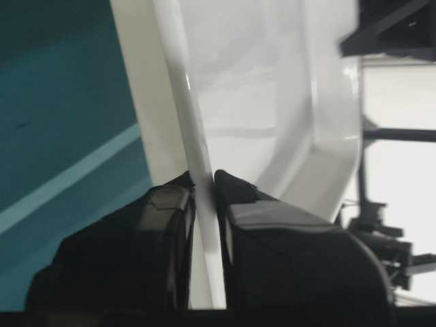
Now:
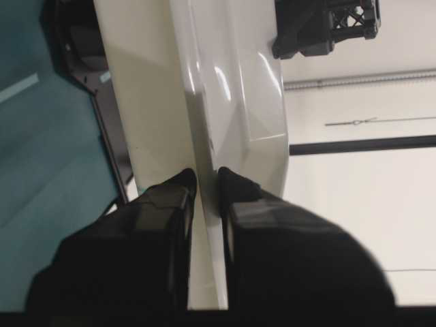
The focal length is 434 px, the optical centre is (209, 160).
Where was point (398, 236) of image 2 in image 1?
out of view
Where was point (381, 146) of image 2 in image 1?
out of view
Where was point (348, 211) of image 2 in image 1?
out of view
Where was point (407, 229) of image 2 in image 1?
out of view
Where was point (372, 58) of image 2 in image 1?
out of view
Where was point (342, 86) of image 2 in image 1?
out of view
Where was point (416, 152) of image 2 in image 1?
out of view
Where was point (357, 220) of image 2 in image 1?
out of view
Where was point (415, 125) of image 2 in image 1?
out of view
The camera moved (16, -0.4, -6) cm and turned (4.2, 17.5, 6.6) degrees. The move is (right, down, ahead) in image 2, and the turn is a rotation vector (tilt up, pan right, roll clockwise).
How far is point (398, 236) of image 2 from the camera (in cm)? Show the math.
In image 1: out of view, so can't triangulate
Depth ≈ 148.3 cm
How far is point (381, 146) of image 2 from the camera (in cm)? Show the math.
In image 1: out of view, so can't triangulate
Depth ≈ 100.2 cm
